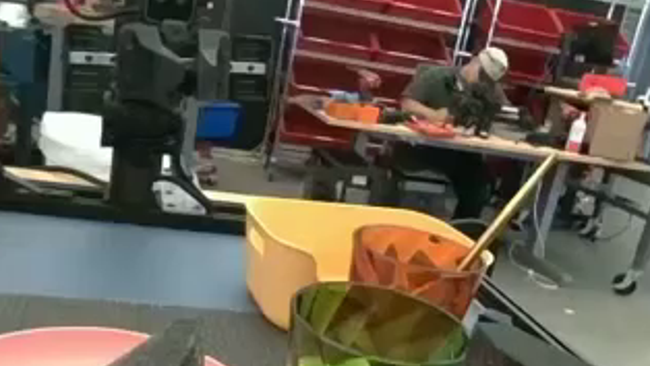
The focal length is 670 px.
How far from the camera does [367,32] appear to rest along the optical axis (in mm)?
4561

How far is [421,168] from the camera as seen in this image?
132.18 inches

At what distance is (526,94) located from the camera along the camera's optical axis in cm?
464.1

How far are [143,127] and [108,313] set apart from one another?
24.7 cm

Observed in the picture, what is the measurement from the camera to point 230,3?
4.47 metres

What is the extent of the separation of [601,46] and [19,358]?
15.435 ft

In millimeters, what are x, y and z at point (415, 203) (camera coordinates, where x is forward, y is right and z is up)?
(3228, 418, -103)

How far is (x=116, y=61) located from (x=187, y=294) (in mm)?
208

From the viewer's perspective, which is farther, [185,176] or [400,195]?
[400,195]

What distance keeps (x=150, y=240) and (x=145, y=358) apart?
61.2 centimetres

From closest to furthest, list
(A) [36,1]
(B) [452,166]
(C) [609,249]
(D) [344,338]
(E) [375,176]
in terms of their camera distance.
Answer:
(D) [344,338] < (A) [36,1] < (E) [375,176] < (B) [452,166] < (C) [609,249]

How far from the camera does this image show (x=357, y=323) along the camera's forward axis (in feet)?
1.17

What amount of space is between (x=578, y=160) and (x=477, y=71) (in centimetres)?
68.6

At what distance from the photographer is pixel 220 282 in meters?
0.61

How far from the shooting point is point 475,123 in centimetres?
354.8

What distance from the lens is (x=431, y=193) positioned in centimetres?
324.9

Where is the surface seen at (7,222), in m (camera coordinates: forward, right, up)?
(0.646, -0.321, -0.039)

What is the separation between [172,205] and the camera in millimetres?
741

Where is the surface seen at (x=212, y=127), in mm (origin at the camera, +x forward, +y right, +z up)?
(3925, -672, 325)

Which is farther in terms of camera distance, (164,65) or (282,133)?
(282,133)

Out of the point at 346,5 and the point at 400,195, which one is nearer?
the point at 400,195

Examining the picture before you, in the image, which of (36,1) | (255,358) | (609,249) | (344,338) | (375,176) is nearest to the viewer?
(344,338)

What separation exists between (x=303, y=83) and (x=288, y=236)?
3.94 m
